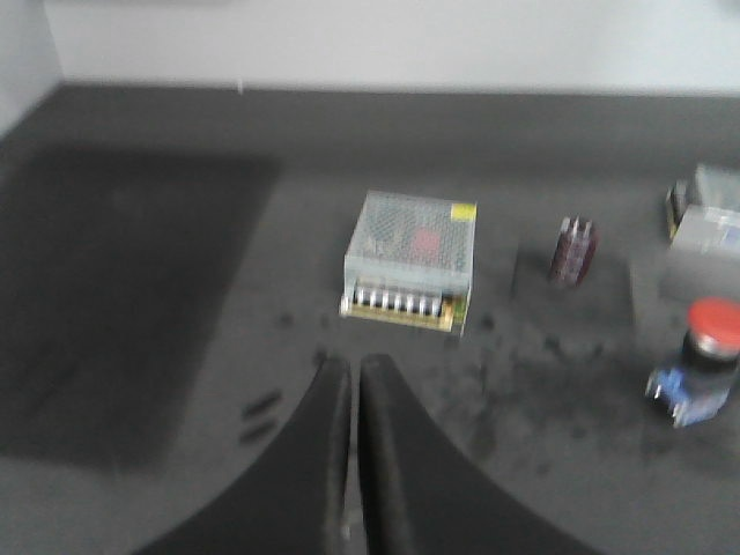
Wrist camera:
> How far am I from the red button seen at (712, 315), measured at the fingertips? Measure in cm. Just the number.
31.3
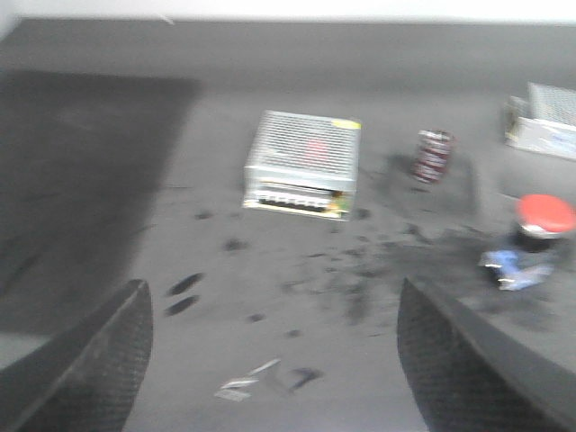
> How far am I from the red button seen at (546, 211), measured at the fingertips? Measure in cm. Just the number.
29.9
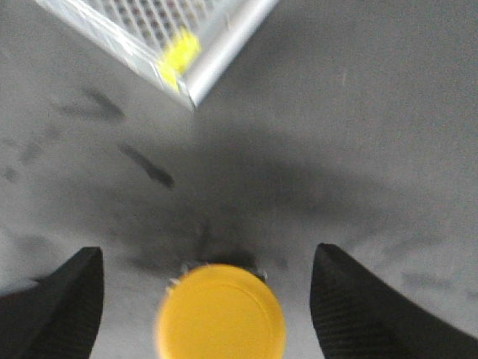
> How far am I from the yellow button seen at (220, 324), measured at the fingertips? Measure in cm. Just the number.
1.6
